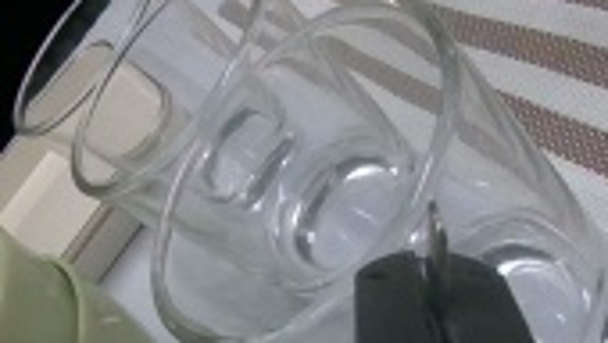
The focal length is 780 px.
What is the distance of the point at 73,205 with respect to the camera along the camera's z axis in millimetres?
413

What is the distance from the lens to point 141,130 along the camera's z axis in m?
0.235

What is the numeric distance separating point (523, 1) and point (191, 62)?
10.7 cm

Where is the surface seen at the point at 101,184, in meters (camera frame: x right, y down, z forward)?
(-0.049, 0.004, 0.193)

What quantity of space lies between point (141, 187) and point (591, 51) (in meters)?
0.131

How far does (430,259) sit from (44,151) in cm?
38.9

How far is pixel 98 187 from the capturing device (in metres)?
0.193

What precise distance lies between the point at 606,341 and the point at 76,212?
0.994 ft

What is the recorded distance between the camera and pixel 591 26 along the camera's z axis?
22.7cm

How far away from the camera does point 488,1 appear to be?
267 mm

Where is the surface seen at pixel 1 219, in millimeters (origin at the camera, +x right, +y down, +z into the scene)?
(-175, 29, 461)

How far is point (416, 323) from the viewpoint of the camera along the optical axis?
0.300 feet

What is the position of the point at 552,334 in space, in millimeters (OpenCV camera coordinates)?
(54, 35, 162)

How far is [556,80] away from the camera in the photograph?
22.5cm

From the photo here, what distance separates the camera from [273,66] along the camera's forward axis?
0.591ft

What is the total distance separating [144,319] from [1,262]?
0.379ft

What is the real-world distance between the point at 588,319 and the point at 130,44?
0.150m

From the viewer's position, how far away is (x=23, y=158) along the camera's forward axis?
0.464m
